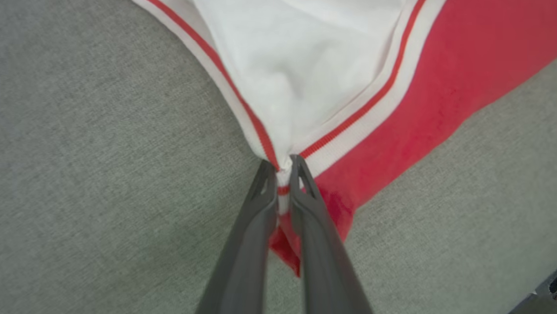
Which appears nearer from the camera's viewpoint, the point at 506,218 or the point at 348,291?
the point at 348,291

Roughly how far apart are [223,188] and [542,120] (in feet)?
0.64

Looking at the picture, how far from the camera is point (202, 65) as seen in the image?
115 millimetres

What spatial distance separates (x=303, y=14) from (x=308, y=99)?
0.138ft

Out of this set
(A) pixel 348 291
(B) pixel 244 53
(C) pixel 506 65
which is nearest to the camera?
(A) pixel 348 291

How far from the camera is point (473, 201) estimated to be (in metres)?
0.14

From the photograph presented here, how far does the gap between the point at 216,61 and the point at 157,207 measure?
0.08 meters

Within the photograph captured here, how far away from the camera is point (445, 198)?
13.8cm

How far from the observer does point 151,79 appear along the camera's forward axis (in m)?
0.11

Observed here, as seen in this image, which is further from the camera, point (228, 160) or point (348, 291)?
point (228, 160)

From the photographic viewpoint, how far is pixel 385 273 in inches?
5.46

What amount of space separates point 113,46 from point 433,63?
16.2 centimetres

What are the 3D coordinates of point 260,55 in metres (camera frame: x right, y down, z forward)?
(-0.008, -0.047, 0.108)

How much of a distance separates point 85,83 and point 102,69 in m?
0.01

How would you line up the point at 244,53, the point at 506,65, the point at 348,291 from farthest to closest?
the point at 506,65, the point at 244,53, the point at 348,291

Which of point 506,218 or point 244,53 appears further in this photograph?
point 506,218

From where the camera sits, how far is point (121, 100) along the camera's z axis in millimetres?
113

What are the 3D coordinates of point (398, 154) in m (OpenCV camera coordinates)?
(0.063, -0.002, 0.127)

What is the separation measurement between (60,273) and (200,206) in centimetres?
7.9

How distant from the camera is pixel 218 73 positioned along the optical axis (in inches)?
4.44

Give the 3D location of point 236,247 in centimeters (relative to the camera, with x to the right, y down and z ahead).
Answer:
(-1.1, 2.4, 6.5)

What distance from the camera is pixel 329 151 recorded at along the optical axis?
11.6 centimetres

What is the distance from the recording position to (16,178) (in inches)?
4.35
